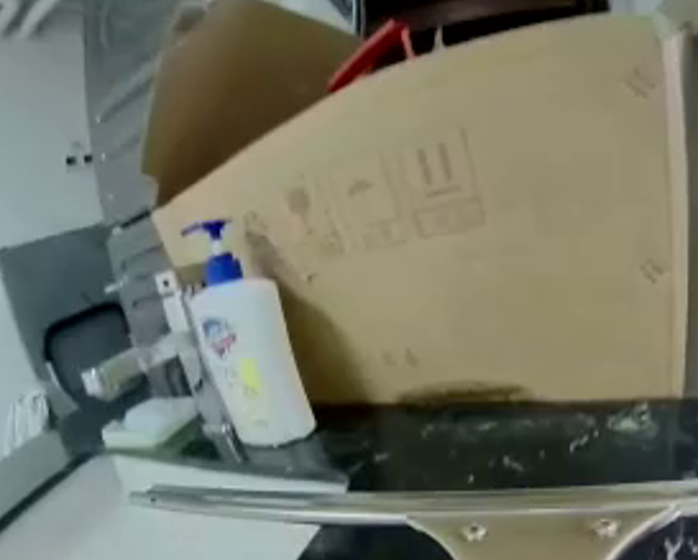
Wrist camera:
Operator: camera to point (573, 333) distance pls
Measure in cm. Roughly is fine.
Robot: 26 cm.
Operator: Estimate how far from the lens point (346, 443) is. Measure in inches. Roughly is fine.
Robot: 13 in.
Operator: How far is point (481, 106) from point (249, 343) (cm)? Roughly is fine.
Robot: 25 cm.
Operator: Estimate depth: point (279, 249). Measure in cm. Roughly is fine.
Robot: 38 cm.
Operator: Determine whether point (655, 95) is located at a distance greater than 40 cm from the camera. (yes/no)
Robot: No.
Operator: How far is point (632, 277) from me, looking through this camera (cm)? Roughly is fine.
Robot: 23 cm.
